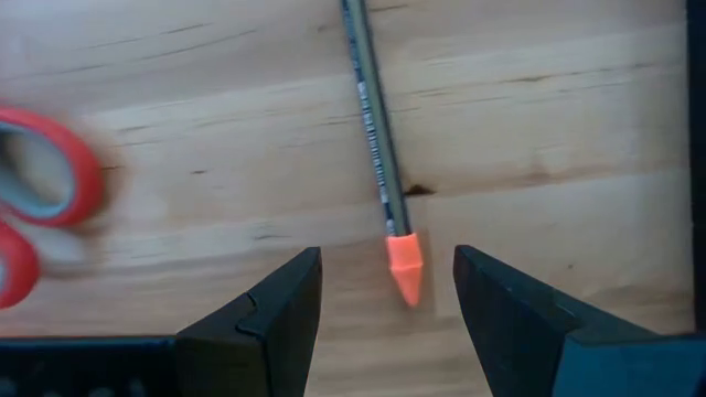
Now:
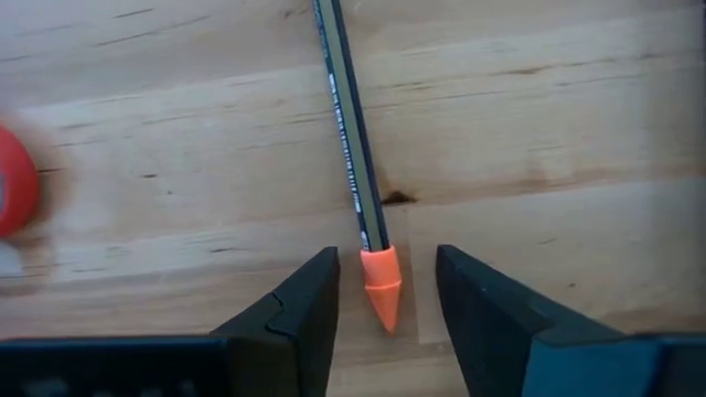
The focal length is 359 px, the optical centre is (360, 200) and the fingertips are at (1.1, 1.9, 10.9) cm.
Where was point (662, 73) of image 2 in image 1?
[650, 80]
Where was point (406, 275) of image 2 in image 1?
[426, 257]
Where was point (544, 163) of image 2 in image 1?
[546, 160]
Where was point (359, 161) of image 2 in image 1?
[385, 158]
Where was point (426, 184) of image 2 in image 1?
[443, 178]
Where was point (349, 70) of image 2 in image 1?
[377, 78]
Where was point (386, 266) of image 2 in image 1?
[409, 249]
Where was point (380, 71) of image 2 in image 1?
[404, 79]
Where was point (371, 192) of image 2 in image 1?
[395, 185]
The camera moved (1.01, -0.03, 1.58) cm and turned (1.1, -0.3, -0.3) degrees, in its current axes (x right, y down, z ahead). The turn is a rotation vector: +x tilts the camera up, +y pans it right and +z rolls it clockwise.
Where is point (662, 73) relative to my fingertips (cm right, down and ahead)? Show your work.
Match in image 1: (650, 80)
Lens distortion: small
Corrected for the turn = (650, 80) rotated by (-1.1, 0.3, 0.3) degrees = (652, 89)
Shift in y = 89 - 73 = 16 px
Pixels from centre = 89 - 200 = -111 px
Depth = (focal length · move down - pixels from centre · move ahead) / shift = (359 · (-0.03) - (-111) · 1.58) / 16 = (-10.77 - (-175.38)) / 16 = 164.61 / 16 = 10.3 cm
Right of the camera ≈ 8.8 cm
Down from the camera ≈ -3.7 cm
From the fingertips = (right, down, depth) - fingertips = (8.8, -3.7, 10.3) - (1.1, 1.9, 10.9) = (7.7, -5.6, -0.6) cm
Between the fingers? no
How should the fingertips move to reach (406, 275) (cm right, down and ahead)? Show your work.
Match in image 1: (426, 257)
Lens distortion: small
Corrected for the turn = (426, 257) rotated by (-1.1, 0.3, 0.3) degrees = (428, 264)
Shift in x = 428 - 406 = 22 px
Pixels from centre = 428 - 360 = 68 px
Depth = (focal length · move right - pixels from centre · move ahead) / shift = (359 · 1.01 - 68 · 1.58) / 22 = (362.59 - 107.44) / 22 = 255.15 / 22 = 11.6 cm
Right of the camera = (x - centre x) · depth / focal length = (406 - 360) · 11.6 / 359 = 1.5 cm
Down from the camera = (y - centre y) · depth / focal length = (275 - 200) · 11.6 / 359 = 2.4 cm
From the fingertips = (right, down, depth) - fingertips = (1.5, 2.4, 11.6) - (1.1, 1.9, 10.9) = (0.4, 0.5, 0.7) cm
Between the fingers? yes
